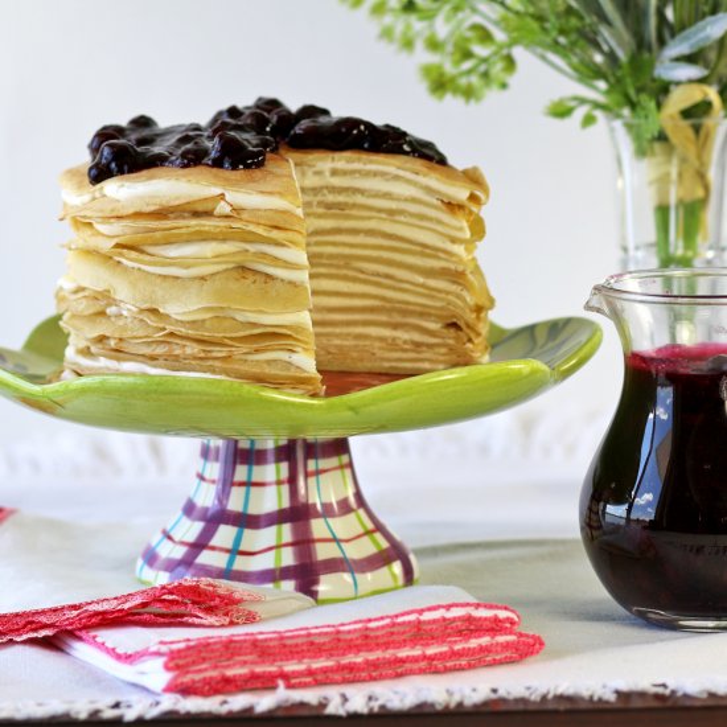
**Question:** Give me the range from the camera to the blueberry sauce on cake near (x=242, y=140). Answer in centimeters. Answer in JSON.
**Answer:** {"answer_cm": 97.8}

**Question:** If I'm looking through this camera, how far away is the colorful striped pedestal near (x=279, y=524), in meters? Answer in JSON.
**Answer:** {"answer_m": 0.987}

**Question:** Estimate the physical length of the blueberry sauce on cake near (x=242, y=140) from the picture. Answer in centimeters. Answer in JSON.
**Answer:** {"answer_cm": 16.2}

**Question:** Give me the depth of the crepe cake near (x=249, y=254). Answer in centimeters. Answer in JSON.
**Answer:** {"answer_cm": 94.6}

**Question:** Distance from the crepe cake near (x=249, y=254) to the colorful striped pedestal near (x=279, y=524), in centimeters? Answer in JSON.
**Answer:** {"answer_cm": 12.7}

